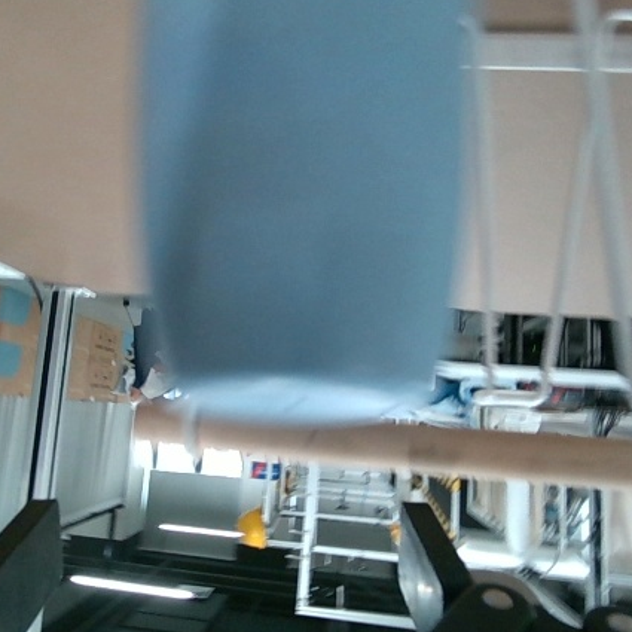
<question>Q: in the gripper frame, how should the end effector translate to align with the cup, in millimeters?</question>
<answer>Just 16 mm to the right and 93 mm up.</answer>
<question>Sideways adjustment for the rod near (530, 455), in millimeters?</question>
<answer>Looks like 79 mm to the right.</answer>
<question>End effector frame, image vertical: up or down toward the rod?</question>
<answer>Needs to go up.</answer>
